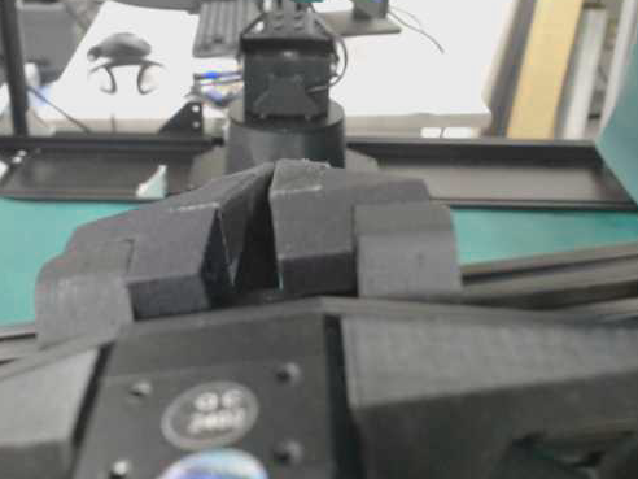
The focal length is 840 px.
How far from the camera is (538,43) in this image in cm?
190.7

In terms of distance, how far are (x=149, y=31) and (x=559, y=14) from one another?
3.386 feet

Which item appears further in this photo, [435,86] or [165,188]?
[435,86]

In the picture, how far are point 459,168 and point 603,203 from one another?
0.155 metres

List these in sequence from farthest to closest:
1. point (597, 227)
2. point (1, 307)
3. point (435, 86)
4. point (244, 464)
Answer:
point (435, 86) → point (597, 227) → point (1, 307) → point (244, 464)

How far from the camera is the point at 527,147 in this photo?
0.985 meters

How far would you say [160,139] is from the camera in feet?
2.848

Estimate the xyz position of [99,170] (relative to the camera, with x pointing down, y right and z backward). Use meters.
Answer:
(-0.067, -0.215, -0.817)

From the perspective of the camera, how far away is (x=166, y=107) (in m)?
1.010

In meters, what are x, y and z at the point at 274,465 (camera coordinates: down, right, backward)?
(0.021, -0.004, -0.080)

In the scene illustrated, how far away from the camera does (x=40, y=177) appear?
0.786 meters

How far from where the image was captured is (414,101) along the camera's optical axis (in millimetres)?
1157

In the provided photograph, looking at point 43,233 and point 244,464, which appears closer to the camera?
point 244,464

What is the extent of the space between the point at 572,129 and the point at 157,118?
1651 mm

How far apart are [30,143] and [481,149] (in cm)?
49.4

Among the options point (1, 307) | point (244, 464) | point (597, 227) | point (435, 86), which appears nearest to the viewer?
point (244, 464)

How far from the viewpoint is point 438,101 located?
1173 millimetres

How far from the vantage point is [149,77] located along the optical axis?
1084 mm

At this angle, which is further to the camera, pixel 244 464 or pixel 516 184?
pixel 516 184

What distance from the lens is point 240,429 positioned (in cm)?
8.4

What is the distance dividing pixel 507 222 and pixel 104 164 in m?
0.403

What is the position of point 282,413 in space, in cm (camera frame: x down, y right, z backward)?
(1.8, -0.4, -8.6)

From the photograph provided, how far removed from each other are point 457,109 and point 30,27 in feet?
3.621
